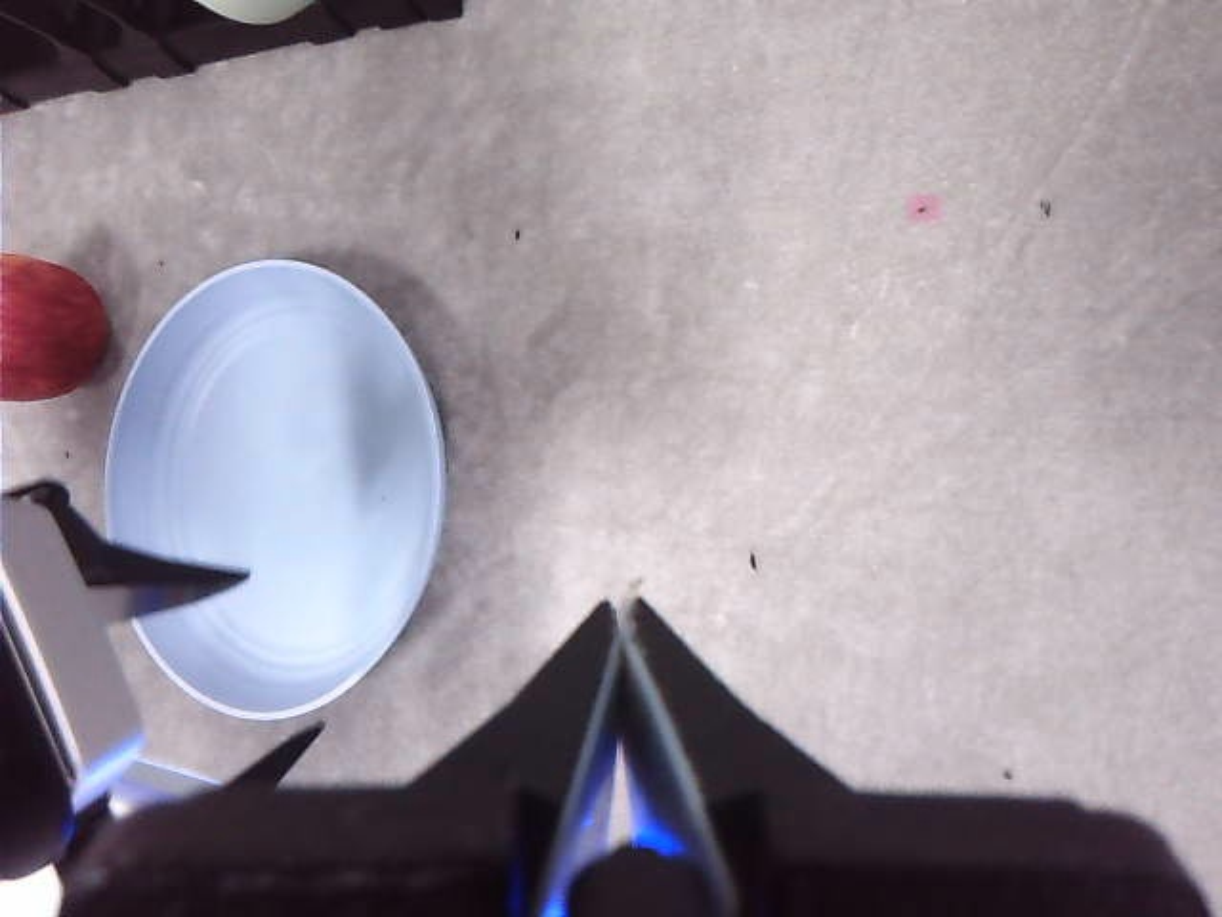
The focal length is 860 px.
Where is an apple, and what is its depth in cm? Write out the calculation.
Location: (52, 316)
Opposite edges: (54, 264), (54, 396)
Span in pixels = 396 - 264 = 132 px
Actual span ~ 6.6 cm
Distance = focal length * actual span / span in pixels = 860 * 6.6 / 132 = 43.0 cm
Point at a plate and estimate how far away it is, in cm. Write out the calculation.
Location: (277, 449)
Opposite edges: (274, 260), (274, 717)
Span in pixels = 717 - 260 = 457 px
Actual span ~ 19.9 cm
Distance = focal length * actual span / span in pixels = 860 * 19.9 / 457 = 37.4 cm
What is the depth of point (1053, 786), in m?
0.268
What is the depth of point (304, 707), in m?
0.363
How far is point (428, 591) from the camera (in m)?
0.370
